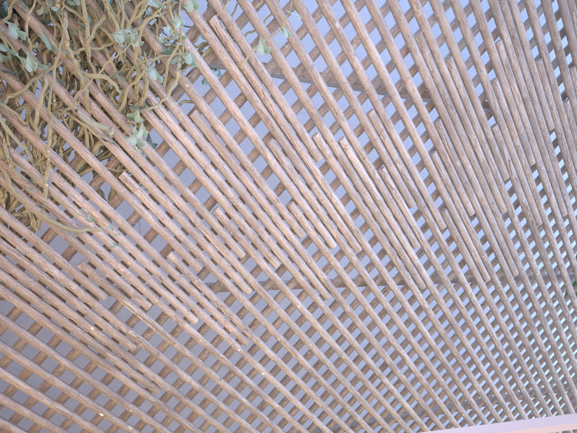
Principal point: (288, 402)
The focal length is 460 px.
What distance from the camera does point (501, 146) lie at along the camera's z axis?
2.12m

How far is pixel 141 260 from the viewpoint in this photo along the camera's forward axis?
5.47 feet

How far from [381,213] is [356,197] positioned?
148 mm

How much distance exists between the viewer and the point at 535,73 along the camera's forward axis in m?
2.04

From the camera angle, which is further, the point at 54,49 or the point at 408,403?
the point at 408,403

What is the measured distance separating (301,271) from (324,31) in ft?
5.89

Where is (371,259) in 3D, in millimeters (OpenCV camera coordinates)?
(370, -642, 2077)

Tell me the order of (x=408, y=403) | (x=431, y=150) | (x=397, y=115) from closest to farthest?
(x=397, y=115) < (x=431, y=150) < (x=408, y=403)

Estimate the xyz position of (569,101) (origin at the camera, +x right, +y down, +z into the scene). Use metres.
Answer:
(1.32, -1.42, 2.17)

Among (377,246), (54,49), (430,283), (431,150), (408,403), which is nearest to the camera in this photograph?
(54,49)

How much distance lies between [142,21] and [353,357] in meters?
2.64

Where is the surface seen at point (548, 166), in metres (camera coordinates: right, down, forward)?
(1.28, -1.16, 2.28)

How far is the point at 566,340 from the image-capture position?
2.87 meters

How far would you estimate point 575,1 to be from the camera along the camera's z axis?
1.99 m

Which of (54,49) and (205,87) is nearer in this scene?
(54,49)

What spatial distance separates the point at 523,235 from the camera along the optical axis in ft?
7.81

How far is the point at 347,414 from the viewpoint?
3946mm

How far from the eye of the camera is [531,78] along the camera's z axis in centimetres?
206

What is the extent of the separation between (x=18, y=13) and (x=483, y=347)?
238 centimetres

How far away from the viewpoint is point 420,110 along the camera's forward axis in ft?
6.19

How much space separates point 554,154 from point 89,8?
2.08 meters

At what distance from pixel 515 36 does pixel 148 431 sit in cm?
303

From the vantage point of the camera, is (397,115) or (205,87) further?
(205,87)
